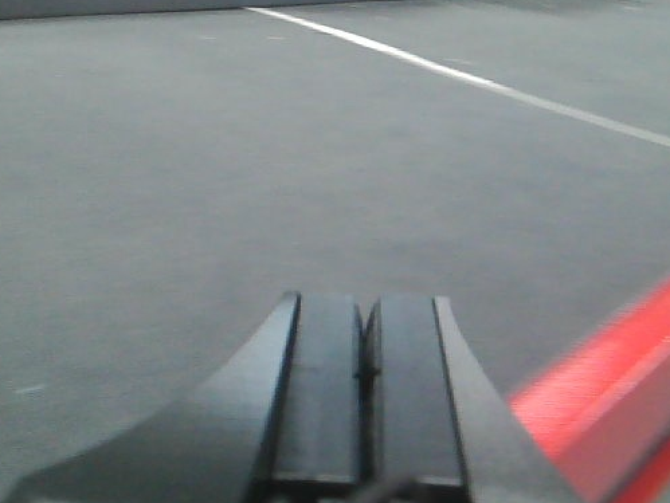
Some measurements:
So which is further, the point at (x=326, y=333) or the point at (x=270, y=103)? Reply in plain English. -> The point at (x=270, y=103) is further away.
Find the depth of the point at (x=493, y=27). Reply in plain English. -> Approximately 43.1 inches.
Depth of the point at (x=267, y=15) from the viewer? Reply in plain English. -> The point at (x=267, y=15) sits about 40.8 inches away.
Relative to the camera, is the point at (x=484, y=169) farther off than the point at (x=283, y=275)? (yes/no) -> yes
